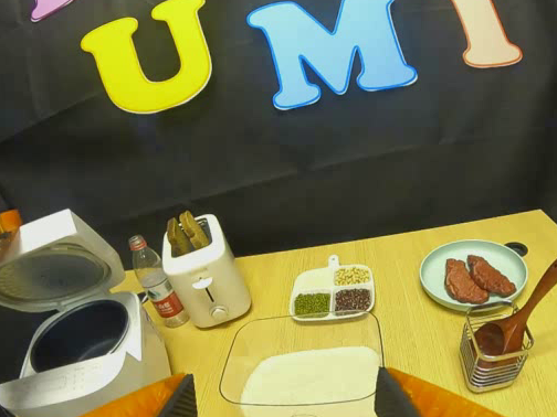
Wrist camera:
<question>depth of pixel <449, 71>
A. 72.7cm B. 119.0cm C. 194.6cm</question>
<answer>A</answer>
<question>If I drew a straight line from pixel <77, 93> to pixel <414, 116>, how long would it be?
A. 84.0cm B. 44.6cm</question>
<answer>A</answer>
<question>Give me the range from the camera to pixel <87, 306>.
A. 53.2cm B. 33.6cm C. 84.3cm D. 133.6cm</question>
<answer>A</answer>
